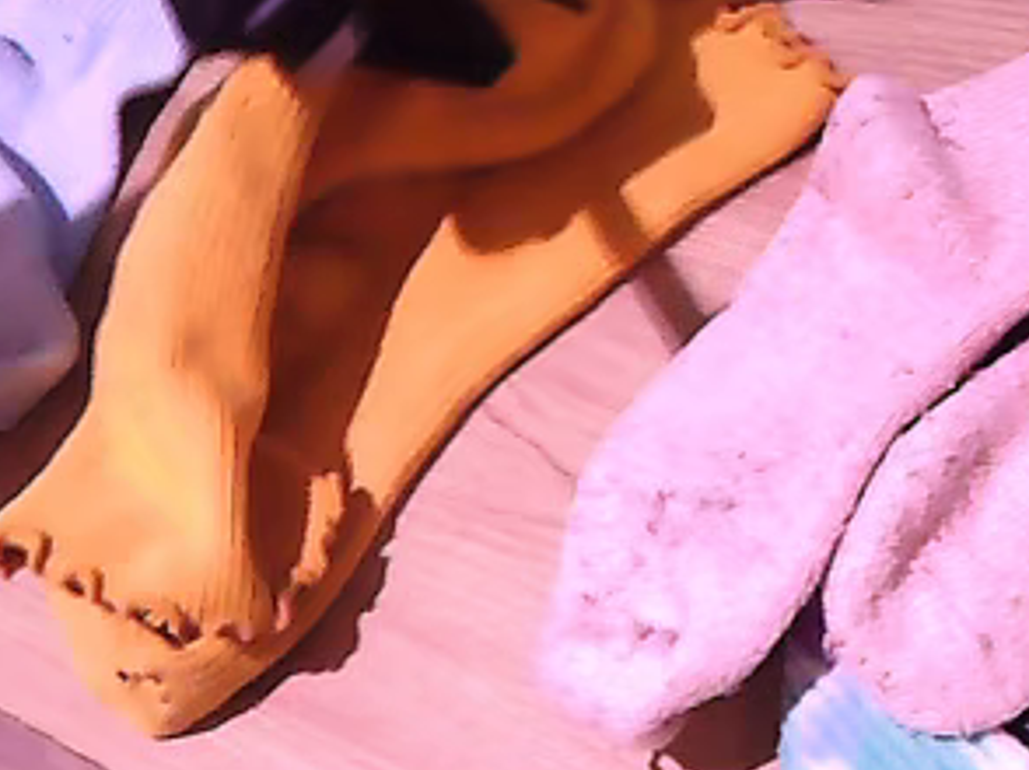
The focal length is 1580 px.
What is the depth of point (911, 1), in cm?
37.5
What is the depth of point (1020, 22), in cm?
36.5
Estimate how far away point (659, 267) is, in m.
0.363
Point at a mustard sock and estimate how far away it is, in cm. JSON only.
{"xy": [467, 222], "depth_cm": 37.6}
